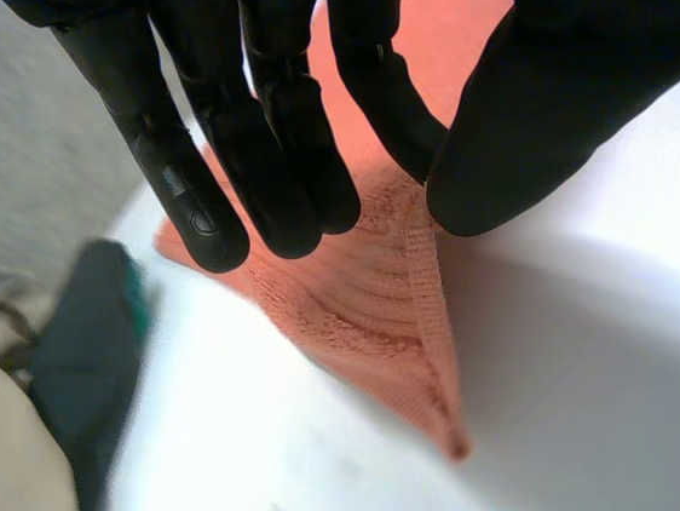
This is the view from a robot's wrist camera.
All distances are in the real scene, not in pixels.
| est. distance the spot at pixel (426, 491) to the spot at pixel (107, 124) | 63.9 cm |
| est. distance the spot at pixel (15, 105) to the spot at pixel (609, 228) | 66.2 cm |
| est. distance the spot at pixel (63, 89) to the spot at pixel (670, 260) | 67.4 cm |
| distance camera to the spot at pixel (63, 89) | 60.0 cm |
